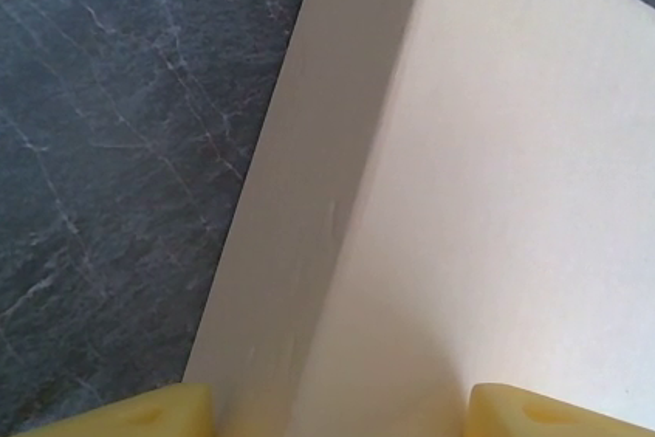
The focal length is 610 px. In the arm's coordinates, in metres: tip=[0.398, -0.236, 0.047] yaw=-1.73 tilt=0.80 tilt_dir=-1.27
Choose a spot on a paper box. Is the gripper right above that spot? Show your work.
Paper box: pixel (541, 169)
Where the gripper would land: (339, 411)
Gap right in the image ~ 0.030 m
Gap up in the image ~ 0.036 m
Image right, in the arm's axes = (cos(yaw), sin(yaw)) = (cos(-1.73), sin(-1.73)) = (-0.159, -0.987)
Image up, in the arm's axes = (-sin(yaw), cos(yaw)) = (0.987, -0.159)
Move = gap right * image right + gap up * image up = 0.030 * (-0.159, -0.987) + 0.036 * (0.987, -0.159) = (0.031, -0.035) m
Goal = tip + move = (0.398, -0.236) + (0.031, -0.035) = (0.429, -0.271) m
Length of the move = sqrt(0.031**2 + (-0.035)**2) = 0.047 m
Lined up (within 0.02 m)? 0.047 >= 0.02, so no
